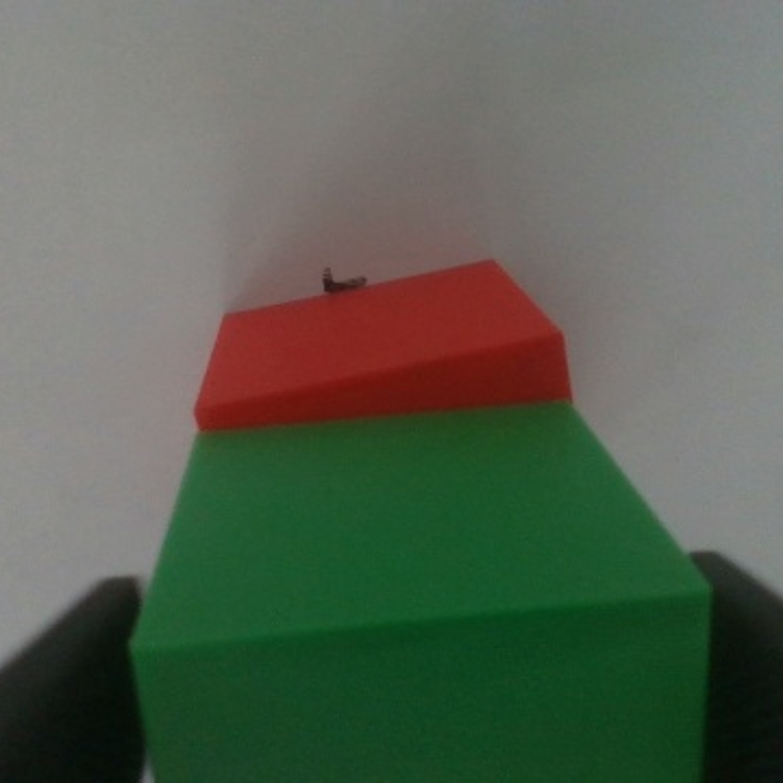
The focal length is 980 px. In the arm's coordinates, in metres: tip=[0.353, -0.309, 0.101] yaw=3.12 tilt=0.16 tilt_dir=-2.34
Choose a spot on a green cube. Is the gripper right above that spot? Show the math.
Green cube: at (423, 588)
Going straight down, the gripper lands at: (431, 633)
Offset right in the image ≈ -0.003 m
Offset up in the image ≈ 0.017 m
Image right, in the arm's axes = (cos(yaw), sin(yaw)) = (cos(3.12), sin(3.12)) = (-1.000, 0.022)
Image up, in the arm's axes = (-sin(yaw), cos(yaw)) = (-0.022, -1.000)
Move = offset right × image right + offset up × image up = -0.003 × (-1.000, 0.022) + 0.017 × (-0.022, -1.000) = (0.003, -0.017) m
Target = tip + move = (0.353, -0.309) + (0.003, -0.017) = (0.356, -0.326) m
Distance to move = √(0.003² + (-0.017)²) = 0.017 m
Lined up (within 0.02 m)? 0.017 < 0.02, so yes
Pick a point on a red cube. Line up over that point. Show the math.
Red cube: at (379, 353)
Going straight down, the gripper lands at: (431, 633)
Offset right in the image ≈ -0.003 m
Offset up in the image ≈ 0.029 m
Image right, in the arm's axes = (cos(yaw), sin(yaw)) = (cos(3.12), sin(3.12)) = (-1.000, 0.022)
Image up, in the arm's axes = (-sin(yaw), cos(yaw)) = (-0.022, -1.000)
Move = offset right × image right + offset up × image up = -0.003 × (-1.000, 0.022) + 0.029 × (-0.022, -1.000) = (0.002, -0.029) m
Target = tip + move = (0.353, -0.309) + (0.002, -0.029) = (0.355, -0.338) m
Distance to move = √(0.002² + (-0.029)²) = 0.029 m
Lined up before moving (within 0.02 m)? 0.029 ≥ 0.02, so no
